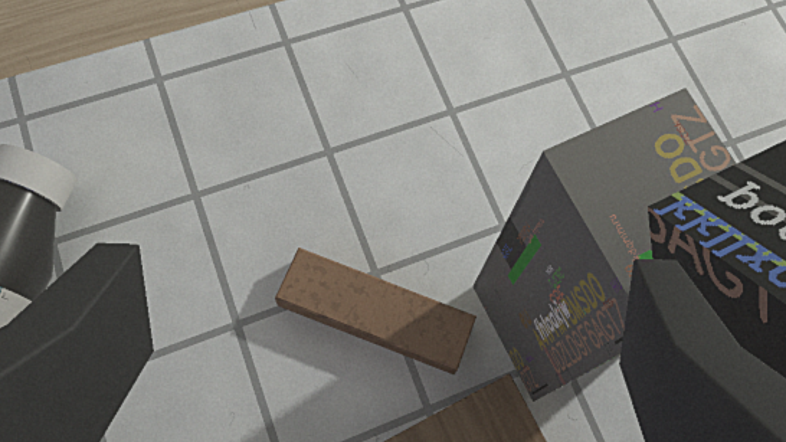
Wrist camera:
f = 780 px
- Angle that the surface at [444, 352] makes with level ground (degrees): 0°
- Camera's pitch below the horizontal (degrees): 71°
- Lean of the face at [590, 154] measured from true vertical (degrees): 90°
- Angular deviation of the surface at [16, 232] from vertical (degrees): 43°
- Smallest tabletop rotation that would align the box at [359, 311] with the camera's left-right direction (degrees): 22°
